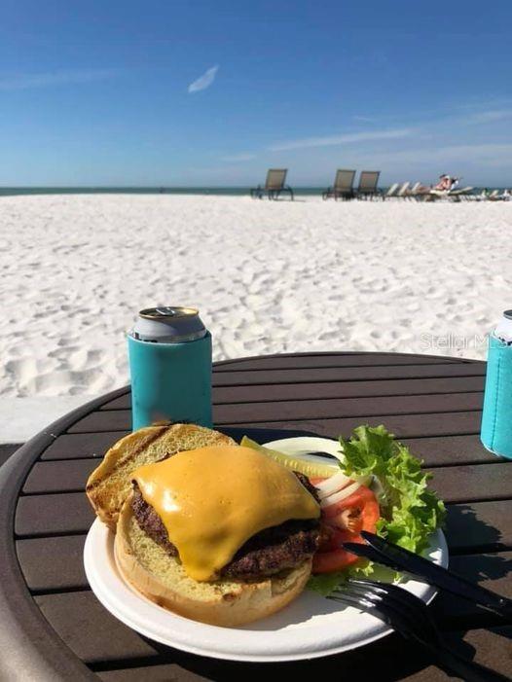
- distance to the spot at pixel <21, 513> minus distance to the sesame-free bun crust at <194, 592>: 0.147 m.
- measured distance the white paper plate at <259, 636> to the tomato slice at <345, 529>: 0.111 m.
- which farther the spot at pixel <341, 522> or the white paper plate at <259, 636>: The spot at pixel <341, 522>.
